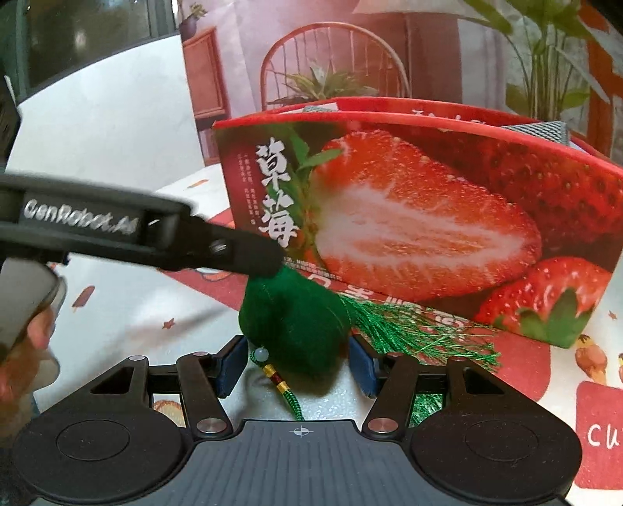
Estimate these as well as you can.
Of the two, the bench at pixel <117, 311> and the strawberry box at pixel <409, 218>, the one nearest the camera is the strawberry box.
The distance between the lens and the surface at <179, 104> is 37.6 in.
From the camera's viewpoint, the closer of the surface at <360, 115> and the surface at <290, 64> is the surface at <360, 115>.
The surface at <306, 426> appears at a camera distance of 2.3 in.
The camera's distance to the surface at <523, 315> comes out to 5.7 in.
The front-to-back separation from the surface at <494, 182> back to the surface at <374, 222> is 2.3 in.
The actual distance between the strawberry box at pixel <409, 218> and the bench at pixel <117, 311> is close to 9.8 in.
